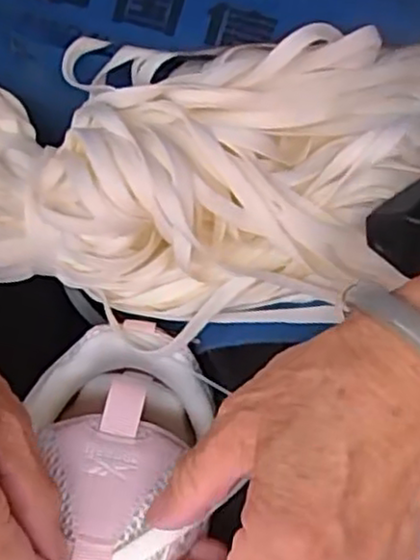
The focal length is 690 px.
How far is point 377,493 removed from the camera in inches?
8.16

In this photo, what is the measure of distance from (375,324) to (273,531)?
0.070m

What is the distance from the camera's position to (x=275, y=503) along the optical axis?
0.676 ft

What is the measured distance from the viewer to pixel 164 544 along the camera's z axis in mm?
260

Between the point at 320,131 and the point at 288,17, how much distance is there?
0.054m

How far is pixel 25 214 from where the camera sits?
0.304 metres

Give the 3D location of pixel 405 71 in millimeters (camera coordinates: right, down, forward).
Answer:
(89, -95, 323)

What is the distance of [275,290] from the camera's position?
318 mm

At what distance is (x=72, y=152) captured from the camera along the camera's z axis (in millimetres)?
305

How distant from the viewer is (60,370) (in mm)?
324

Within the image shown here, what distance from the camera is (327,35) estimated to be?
303 mm

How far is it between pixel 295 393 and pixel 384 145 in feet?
0.407

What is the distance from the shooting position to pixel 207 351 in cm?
33.4

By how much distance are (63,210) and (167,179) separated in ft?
0.172

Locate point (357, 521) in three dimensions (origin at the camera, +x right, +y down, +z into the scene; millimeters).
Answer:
(43, 71, 205)

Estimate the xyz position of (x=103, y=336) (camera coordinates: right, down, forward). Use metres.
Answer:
(-0.050, 0.026, 0.319)
